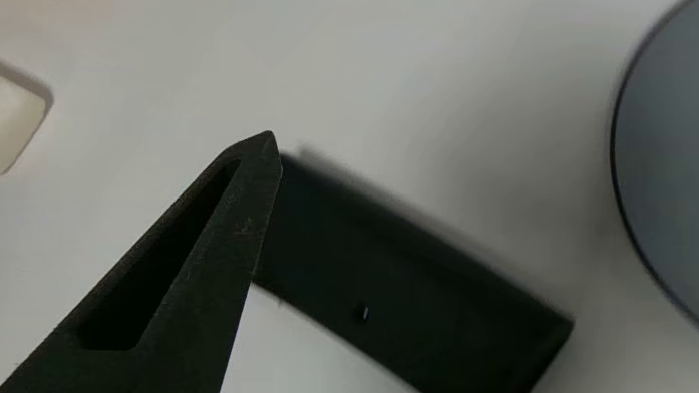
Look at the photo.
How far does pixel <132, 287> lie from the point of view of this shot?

Its depth is about 0.095 m.

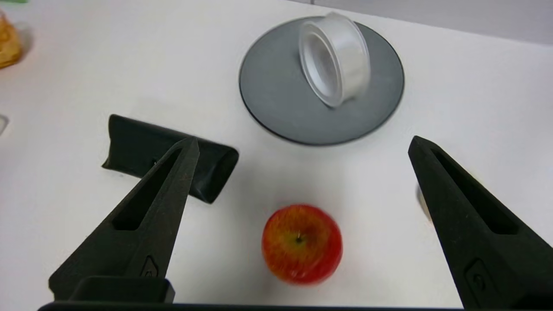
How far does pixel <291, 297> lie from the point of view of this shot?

Its depth is about 0.295 m.

